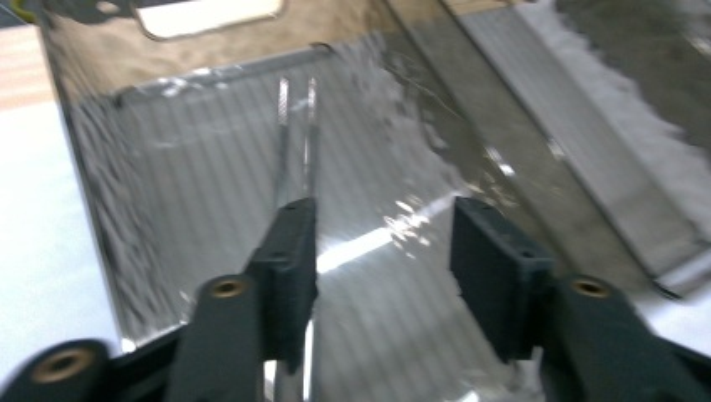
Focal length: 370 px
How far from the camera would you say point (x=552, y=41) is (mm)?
310 millimetres
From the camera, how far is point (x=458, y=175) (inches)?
7.3 inches
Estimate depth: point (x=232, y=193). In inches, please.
8.3 inches
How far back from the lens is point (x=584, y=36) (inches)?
11.2 inches
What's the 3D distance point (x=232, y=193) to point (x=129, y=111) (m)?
0.086 metres
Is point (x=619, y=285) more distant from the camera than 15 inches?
Nope
